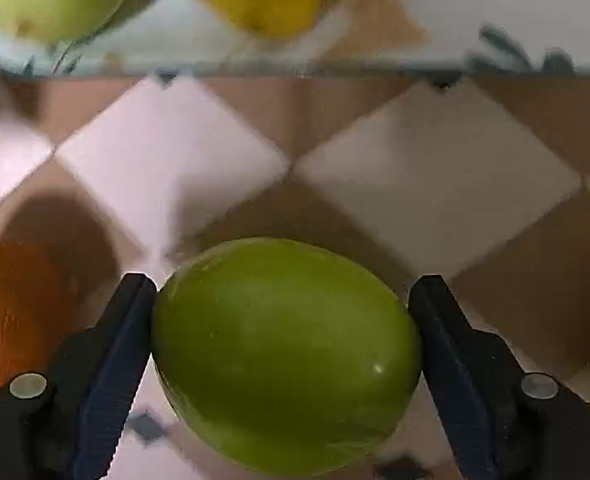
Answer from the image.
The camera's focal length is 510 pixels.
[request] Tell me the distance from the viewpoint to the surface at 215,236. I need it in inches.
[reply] 5.9 in, roughly.
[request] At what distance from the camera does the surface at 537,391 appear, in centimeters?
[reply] 7.5 cm from the camera.
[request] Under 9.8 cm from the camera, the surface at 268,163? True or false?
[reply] False
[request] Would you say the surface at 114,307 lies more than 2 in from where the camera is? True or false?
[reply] True
